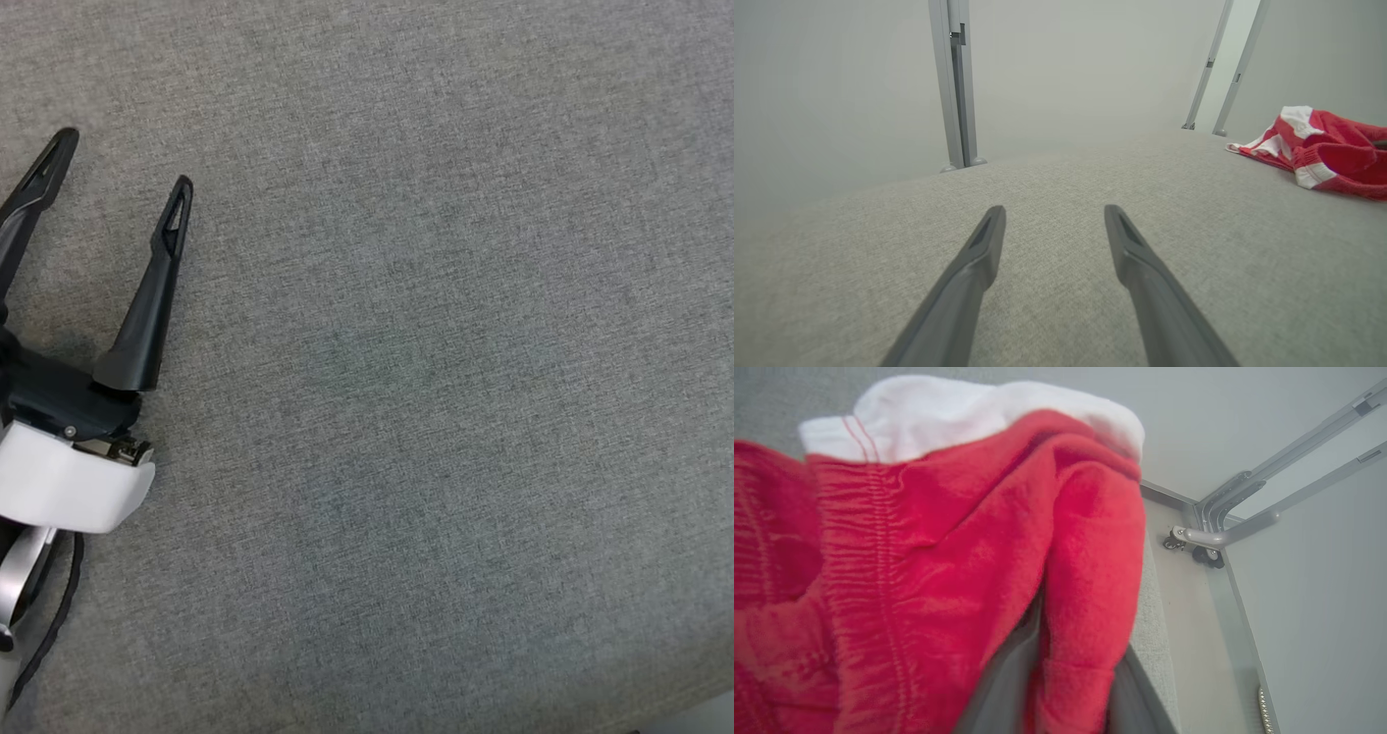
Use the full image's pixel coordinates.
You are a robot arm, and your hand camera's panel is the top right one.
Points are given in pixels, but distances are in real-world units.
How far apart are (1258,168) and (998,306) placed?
340mm

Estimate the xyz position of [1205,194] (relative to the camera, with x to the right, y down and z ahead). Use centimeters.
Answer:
(12.9, -0.1, 22.2)

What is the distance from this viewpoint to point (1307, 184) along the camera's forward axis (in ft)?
0.854

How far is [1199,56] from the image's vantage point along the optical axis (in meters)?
0.939

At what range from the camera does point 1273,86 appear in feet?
2.935

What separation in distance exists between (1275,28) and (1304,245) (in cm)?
111.3

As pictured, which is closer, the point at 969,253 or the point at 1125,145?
the point at 969,253

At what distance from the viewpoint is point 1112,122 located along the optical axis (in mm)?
806

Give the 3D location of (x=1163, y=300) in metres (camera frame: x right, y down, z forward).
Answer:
(0.026, 0.027, 0.063)

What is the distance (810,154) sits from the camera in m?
0.380

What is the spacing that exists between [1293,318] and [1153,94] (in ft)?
2.907

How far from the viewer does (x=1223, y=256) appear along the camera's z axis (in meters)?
0.151

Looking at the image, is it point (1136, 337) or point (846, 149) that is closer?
point (1136, 337)

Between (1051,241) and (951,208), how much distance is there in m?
0.080

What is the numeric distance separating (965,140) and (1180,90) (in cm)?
84.6

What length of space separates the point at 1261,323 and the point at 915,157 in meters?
0.547

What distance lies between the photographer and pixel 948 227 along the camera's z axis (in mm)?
160

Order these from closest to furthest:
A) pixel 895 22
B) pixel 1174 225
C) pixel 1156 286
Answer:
pixel 1156 286, pixel 1174 225, pixel 895 22

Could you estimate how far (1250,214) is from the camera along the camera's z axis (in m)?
0.197

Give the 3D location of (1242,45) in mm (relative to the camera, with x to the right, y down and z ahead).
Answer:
(711, -582, 941)

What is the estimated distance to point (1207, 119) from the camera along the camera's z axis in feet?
3.641

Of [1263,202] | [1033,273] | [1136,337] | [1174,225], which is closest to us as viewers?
[1136,337]

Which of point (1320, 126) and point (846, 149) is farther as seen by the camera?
point (846, 149)
